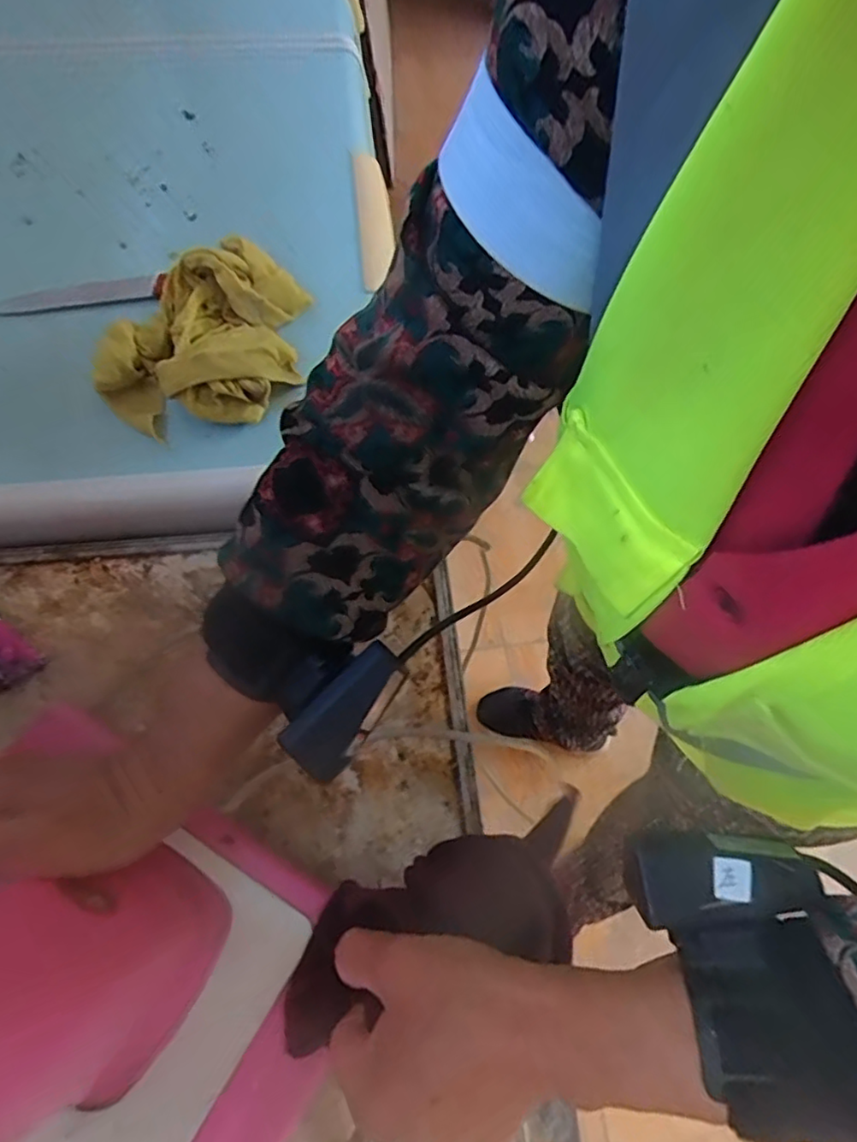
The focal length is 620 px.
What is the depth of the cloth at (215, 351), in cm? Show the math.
Opposite edges: (287, 271), (131, 427)
True size ≈ 16.5 cm
Size in pixels = sqrt((287 - 131)^2 + (427 - 271)^2) = 221 px
Depth = focal length * true size / size in pixels = 620 * 16.5 / 221 = 46.3 cm
